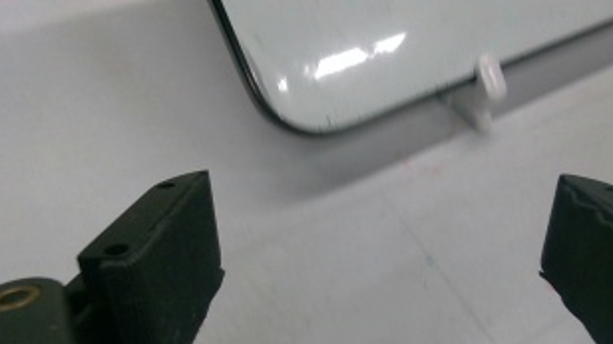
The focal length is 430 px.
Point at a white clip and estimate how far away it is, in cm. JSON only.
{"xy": [474, 100], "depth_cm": 22.5}
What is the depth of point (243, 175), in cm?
21.4
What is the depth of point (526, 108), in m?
0.249
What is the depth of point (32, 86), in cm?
24.1
